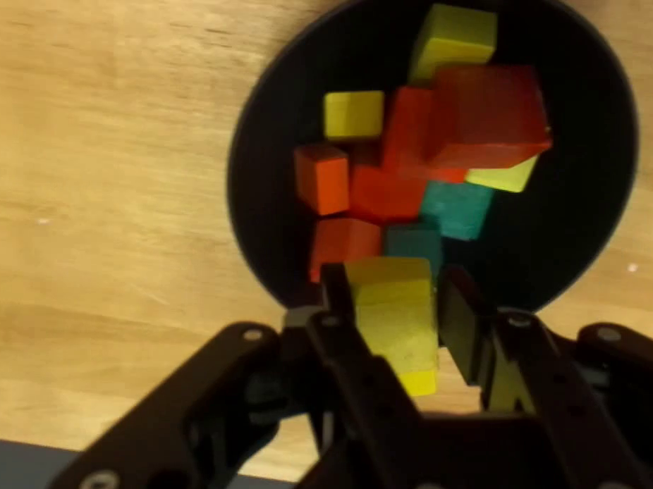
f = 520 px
**the large red block at (486, 112) or the green block at (458, 208) nearer to camera**
The large red block.

**How wide is the small yellow block at (352, 114) from the gripper's point of view? No need to be exact.**
3 centimetres.

**Tell me the distance from the camera to the small yellow block at (352, 114). No need to be exact.**
24 centimetres.

**I need the actual distance from the large red block at (486, 112) to the round black bowl at (587, 182), not the on-screen one. No need to be exact.**
7 centimetres.

